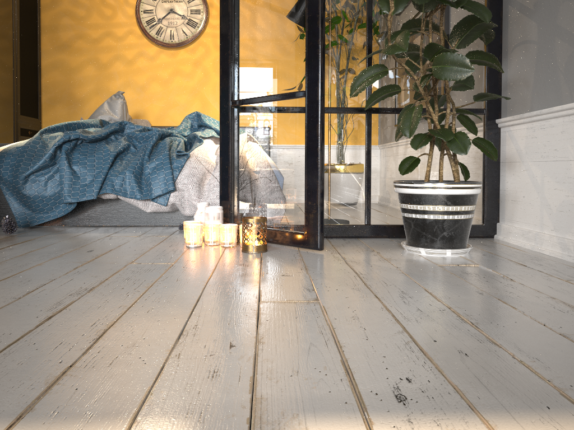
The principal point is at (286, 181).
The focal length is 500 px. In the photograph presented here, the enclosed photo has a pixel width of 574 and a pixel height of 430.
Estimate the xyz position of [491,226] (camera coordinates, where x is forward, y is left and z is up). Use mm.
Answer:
(2493, -1030, -228)

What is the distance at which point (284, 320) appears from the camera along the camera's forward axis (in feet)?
3.68

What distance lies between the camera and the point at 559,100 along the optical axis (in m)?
1.99

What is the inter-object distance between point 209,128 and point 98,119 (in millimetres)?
797

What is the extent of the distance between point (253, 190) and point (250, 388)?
156 cm

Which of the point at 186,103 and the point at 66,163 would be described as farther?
the point at 186,103

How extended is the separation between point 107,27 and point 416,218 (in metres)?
4.17

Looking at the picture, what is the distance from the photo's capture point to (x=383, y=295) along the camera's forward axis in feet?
4.40

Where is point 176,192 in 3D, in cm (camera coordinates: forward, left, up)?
(278, 62, -6)

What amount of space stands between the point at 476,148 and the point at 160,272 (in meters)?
1.68

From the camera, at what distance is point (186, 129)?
3384 millimetres

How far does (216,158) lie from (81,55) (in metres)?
2.84

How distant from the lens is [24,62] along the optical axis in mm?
4631

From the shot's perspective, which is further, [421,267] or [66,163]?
[66,163]

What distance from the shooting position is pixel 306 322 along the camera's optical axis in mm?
1107

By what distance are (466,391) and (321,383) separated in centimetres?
22

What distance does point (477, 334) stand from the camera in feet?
3.39

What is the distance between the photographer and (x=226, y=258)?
1.90m

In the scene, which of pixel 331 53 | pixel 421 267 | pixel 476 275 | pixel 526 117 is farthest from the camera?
pixel 331 53

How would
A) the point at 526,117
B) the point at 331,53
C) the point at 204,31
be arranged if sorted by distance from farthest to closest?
the point at 204,31 > the point at 331,53 > the point at 526,117

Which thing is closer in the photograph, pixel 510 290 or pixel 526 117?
pixel 510 290

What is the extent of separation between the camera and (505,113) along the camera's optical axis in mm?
2435

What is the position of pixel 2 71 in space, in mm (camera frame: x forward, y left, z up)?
(4249, 2437, 941)
